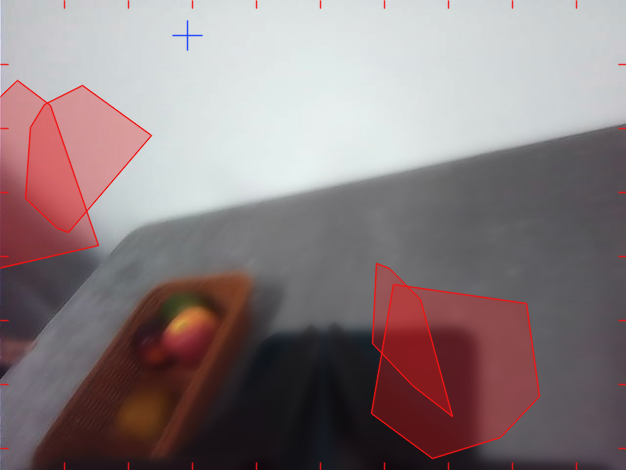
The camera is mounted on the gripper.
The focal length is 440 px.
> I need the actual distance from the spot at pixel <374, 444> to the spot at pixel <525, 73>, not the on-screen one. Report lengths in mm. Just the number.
677
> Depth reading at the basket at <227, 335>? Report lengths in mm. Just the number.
534
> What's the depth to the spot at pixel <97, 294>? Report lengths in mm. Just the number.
871
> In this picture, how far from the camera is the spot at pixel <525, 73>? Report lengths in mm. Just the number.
628
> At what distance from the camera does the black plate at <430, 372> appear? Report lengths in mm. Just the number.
450
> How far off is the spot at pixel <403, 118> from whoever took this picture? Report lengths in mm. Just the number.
719
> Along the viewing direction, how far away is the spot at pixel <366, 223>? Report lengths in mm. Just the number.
701
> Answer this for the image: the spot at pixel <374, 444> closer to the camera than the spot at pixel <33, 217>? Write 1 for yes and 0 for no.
1
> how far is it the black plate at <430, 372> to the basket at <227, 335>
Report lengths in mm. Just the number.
241
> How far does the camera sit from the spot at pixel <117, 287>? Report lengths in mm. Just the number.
863
